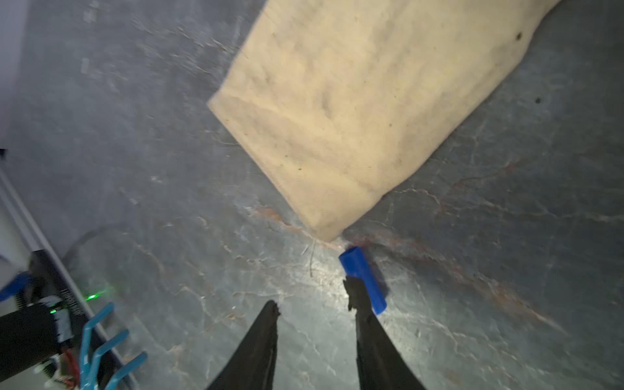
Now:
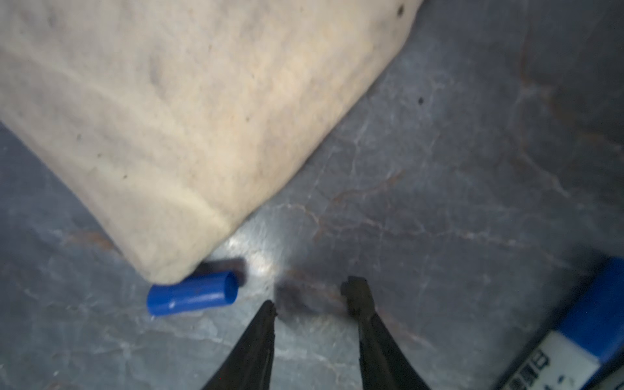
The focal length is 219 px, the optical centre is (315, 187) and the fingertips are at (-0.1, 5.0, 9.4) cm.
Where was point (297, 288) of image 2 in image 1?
[419, 259]
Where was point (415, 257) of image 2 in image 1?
[539, 237]
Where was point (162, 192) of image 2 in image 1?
[324, 178]
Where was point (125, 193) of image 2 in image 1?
[299, 179]
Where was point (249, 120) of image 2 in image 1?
[391, 125]
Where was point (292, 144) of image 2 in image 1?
[425, 139]
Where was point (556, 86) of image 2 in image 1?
out of view
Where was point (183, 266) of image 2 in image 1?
[339, 228]
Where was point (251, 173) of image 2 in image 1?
[392, 161]
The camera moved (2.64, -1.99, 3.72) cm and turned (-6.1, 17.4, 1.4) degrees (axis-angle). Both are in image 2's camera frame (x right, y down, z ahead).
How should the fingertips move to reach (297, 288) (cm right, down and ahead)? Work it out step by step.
In image 1: (419, 259)
Lens distortion: small
Without the rotation = (419, 259) rotated by (6.1, -17.4, -1.4) degrees = (345, 227)
Parallax in y = 227 − 288 = -61 px
Pixels from centre = 227 − 187 = 40 px
Depth = (focal length × move down − pixels from centre × move ahead) ÷ parallax = (219 × (-1.99) − 40 × 3.72) ÷ (-61) = (-435.81 − 148.8) ÷ (-61) = -584.61 ÷ (-61) = 9.6 cm
Right of the camera ≈ -0.8 cm
Down from the camera ≈ 4.1 cm
Offset = (right, down, depth) − fingertips = (-0.8, 4.1, 9.6) − (-0.1, 5.0, 9.4) = (-0.7, -0.9, 0.2) cm
Between the fingers? maybe
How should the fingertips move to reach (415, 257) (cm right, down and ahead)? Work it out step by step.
In image 1: (539, 237)
Lens distortion: small
Without the rotation = (539, 237) rotated by (6.1, -17.4, -1.4) degrees = (431, 202)
Parallax in y = 202 − 257 = -55 px
Pixels from centre = 202 − 187 = 15 px
Depth = (focal length × move down − pixels from centre × move ahead) ÷ parallax = (219 × (-1.99) − 15 × 3.72) ÷ (-55) = (-435.81 − 55.8) ÷ (-55) = -491.61 ÷ (-55) = 8.9 cm
Right of the camera ≈ 4.1 cm
Down from the camera ≈ 2.7 cm
Offset = (right, down, depth) − fingertips = (4.1, 2.7, 8.9) − (-0.1, 5.0, 9.4) = (4.2, -2.3, -0.5) cm
Between the fingers? no
